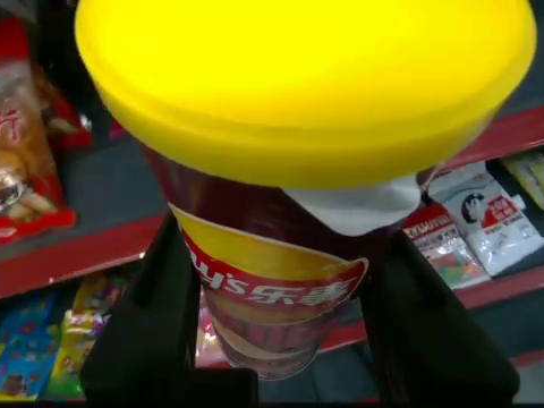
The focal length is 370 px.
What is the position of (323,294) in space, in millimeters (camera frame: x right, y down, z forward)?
(10, 18, 75)

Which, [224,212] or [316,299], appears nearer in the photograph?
[224,212]

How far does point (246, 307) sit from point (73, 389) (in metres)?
0.75

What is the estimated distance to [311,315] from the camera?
84 millimetres

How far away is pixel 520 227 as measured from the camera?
2.424 ft

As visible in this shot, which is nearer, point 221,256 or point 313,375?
point 221,256

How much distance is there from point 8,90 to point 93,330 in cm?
50.5

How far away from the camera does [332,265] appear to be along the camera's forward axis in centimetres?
6.6

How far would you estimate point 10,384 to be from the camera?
25.79 inches

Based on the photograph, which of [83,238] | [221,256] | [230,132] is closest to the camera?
[230,132]

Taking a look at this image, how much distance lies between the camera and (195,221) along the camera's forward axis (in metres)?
0.06

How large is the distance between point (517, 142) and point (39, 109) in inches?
21.21

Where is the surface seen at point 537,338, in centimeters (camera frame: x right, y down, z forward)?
(70.1, 35.7, 101.1)

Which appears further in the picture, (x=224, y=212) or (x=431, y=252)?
(x=431, y=252)

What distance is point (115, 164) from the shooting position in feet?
1.44

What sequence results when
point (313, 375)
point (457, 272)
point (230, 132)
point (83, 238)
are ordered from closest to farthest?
point (230, 132)
point (83, 238)
point (457, 272)
point (313, 375)

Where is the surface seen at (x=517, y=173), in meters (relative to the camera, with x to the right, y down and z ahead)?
(0.535, -0.065, 0.839)

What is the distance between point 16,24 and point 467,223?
0.81 m

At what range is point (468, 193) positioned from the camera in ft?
2.54

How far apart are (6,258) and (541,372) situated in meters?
1.22

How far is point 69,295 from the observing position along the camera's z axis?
0.81 m

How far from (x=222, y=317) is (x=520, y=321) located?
120.6 cm

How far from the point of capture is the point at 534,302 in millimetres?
1069
